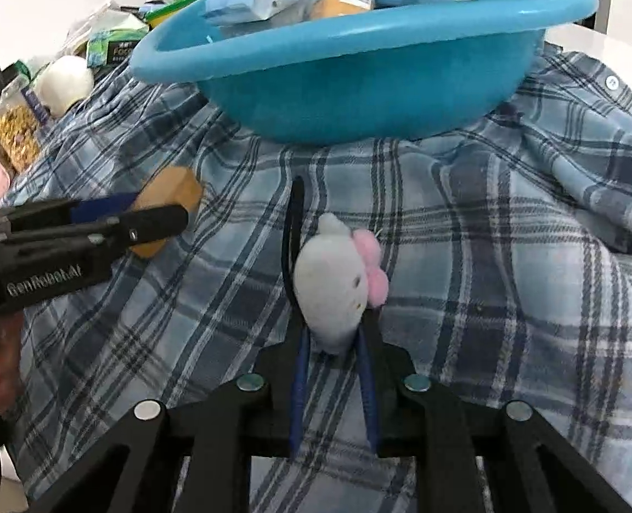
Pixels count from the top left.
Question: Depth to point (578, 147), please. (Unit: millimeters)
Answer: 137

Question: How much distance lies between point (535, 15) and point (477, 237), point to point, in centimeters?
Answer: 8.5

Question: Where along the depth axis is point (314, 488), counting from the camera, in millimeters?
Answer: 98

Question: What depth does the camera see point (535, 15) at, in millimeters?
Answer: 74

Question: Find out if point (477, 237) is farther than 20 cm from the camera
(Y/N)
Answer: N

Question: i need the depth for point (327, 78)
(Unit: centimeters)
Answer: 12.3

